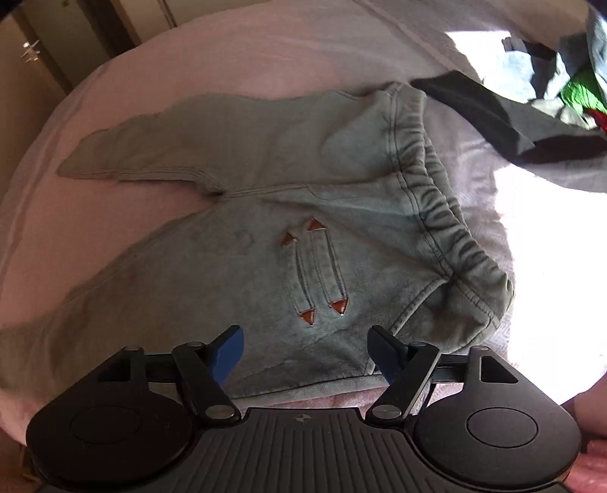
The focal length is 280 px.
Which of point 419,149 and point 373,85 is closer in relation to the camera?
point 419,149

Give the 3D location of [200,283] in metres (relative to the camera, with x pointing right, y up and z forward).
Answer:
(-0.121, -0.024, 0.313)

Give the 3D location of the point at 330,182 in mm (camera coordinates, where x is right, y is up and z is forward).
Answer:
(32, 101, 343)

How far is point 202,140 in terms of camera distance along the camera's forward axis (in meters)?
0.43

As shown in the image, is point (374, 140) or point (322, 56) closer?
point (374, 140)

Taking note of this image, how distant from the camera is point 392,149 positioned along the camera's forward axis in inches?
13.24

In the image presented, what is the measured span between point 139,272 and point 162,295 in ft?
0.18

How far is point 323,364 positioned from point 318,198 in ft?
0.61

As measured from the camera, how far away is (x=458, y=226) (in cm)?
26.9

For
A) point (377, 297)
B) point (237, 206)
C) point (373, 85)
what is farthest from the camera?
point (373, 85)

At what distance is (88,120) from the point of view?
2.021ft

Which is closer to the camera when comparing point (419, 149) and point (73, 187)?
point (419, 149)

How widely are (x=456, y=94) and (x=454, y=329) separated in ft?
1.41

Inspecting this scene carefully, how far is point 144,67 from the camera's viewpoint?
2.258 ft

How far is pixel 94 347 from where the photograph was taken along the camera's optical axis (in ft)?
0.97

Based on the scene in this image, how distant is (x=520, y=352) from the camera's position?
0.23m

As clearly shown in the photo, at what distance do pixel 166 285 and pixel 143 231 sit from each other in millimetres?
124

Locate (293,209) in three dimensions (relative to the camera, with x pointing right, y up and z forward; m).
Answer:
(-0.014, 0.063, 0.329)

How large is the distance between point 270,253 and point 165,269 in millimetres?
140

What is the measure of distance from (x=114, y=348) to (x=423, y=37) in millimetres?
948

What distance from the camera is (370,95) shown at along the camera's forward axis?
37.2cm

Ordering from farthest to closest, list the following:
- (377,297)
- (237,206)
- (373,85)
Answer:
(373,85) → (237,206) → (377,297)

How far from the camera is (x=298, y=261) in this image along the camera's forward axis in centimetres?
30.0
